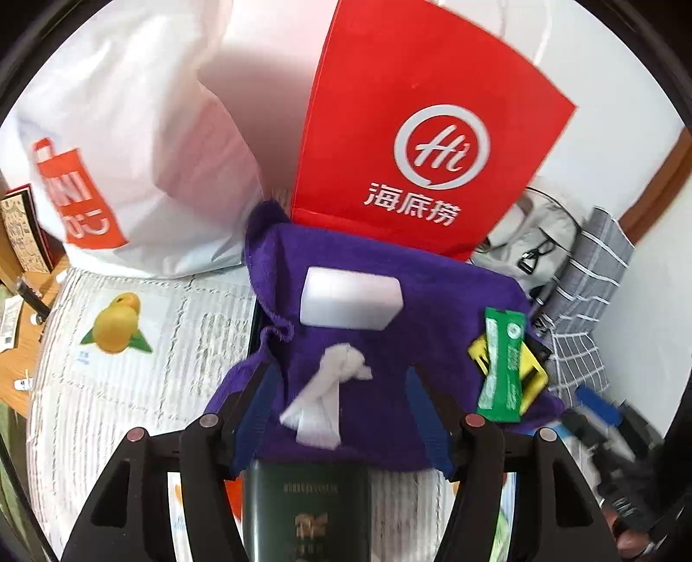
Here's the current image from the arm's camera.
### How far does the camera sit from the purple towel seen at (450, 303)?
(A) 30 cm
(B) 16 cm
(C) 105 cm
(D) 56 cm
(A) 30 cm

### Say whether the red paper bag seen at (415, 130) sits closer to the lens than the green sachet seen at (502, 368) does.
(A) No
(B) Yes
(B) Yes

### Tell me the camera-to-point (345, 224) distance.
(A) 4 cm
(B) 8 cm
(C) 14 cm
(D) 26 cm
(D) 26 cm

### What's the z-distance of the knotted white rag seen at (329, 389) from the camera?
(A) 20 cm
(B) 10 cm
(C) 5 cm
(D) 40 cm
(A) 20 cm

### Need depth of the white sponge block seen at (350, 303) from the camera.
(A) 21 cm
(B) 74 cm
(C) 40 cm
(A) 21 cm

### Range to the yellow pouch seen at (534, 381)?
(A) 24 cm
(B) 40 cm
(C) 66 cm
(A) 24 cm

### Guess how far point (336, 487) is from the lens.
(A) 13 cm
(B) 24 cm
(A) 13 cm

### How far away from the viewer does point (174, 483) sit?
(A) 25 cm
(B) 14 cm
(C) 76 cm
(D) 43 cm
(B) 14 cm

